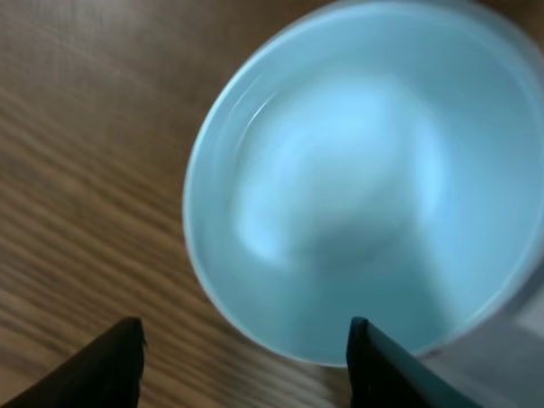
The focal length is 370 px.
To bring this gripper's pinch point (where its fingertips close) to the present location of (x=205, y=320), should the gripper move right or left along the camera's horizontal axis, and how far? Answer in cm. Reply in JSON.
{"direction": "left", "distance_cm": 2.5}

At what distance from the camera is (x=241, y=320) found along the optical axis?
124 mm

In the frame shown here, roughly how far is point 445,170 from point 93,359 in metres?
0.15

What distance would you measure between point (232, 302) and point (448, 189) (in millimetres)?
101

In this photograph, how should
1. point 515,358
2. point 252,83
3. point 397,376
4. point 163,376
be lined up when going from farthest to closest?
point 515,358, point 163,376, point 252,83, point 397,376

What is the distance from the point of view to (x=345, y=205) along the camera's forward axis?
165mm

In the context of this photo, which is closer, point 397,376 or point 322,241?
point 397,376

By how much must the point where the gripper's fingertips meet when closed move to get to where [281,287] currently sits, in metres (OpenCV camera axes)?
(0.011, 0.001, 0.062)

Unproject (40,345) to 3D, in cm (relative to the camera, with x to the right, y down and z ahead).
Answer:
(-11.1, 6.7, 16.7)

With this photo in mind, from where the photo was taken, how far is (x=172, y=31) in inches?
5.36

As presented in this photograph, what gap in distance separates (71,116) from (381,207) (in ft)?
0.44

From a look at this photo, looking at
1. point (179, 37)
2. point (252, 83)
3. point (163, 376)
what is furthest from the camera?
point (163, 376)

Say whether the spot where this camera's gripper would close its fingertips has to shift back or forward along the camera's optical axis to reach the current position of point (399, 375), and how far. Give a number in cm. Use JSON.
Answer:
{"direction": "back", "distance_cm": 2.9}

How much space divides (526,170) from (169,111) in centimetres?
12.9

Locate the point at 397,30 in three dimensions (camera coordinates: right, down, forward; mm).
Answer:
(37, -51, 110)

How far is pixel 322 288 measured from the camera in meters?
0.17

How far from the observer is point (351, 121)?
154mm

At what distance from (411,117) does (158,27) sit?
0.350 ft

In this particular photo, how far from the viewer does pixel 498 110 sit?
0.411 ft

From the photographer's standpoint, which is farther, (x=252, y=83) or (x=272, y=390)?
(x=272, y=390)

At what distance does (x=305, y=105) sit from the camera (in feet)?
0.49

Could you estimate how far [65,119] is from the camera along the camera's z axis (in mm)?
140

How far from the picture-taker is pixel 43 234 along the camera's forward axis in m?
0.15

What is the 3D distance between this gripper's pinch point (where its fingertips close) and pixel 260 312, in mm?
41

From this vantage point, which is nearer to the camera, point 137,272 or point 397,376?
point 397,376

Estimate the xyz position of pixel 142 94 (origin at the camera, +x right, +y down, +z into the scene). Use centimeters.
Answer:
(-5.1, -4.3, 14.1)

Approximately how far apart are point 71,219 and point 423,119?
153 mm
